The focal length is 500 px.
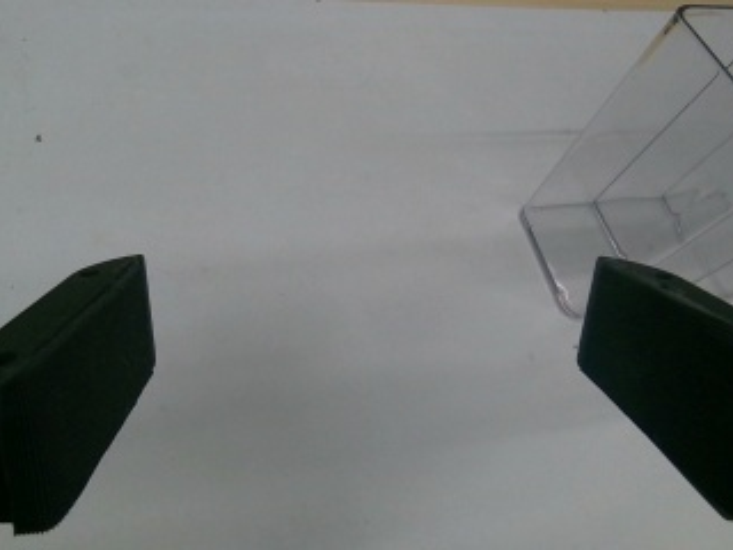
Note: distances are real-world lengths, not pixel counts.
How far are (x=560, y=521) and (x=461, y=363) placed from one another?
0.205 feet

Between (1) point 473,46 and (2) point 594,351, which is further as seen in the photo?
(1) point 473,46

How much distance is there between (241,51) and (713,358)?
0.251 m

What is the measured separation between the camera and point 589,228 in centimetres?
21.1

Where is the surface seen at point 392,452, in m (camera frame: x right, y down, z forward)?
(0.009, 0.062, 0.173)

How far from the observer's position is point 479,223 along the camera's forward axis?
0.761ft

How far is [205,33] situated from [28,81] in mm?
89

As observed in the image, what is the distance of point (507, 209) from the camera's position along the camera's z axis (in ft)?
0.786

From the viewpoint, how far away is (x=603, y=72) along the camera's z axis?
311 millimetres

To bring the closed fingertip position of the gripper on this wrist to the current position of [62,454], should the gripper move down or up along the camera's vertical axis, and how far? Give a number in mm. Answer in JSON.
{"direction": "down", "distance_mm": 23}

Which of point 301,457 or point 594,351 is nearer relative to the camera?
point 594,351

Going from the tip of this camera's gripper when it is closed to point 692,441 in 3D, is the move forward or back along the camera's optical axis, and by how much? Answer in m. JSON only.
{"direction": "back", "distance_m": 0.032}

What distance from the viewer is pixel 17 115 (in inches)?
8.18

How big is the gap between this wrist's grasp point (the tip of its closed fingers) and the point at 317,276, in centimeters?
9.2

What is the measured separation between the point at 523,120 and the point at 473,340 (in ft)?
0.455

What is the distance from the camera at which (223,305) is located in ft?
0.611

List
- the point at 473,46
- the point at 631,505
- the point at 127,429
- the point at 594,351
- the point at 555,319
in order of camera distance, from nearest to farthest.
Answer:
the point at 594,351 < the point at 127,429 < the point at 631,505 < the point at 555,319 < the point at 473,46

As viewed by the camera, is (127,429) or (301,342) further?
(301,342)

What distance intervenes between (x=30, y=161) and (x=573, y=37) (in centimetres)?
31.7

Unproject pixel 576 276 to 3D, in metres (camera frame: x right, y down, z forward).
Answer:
(0.092, 0.001, 0.225)

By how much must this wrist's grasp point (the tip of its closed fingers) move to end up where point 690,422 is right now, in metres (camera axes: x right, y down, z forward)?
(0.047, 0.021, -0.032)

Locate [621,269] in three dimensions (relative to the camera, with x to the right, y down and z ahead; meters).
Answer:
(0.046, -0.001, 0.093)

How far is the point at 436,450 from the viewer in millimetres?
177

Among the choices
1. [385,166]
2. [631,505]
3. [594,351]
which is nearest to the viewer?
[594,351]

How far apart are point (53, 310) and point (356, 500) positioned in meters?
0.122

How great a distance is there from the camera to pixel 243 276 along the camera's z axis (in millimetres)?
194

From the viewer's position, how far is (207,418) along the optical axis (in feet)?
0.543
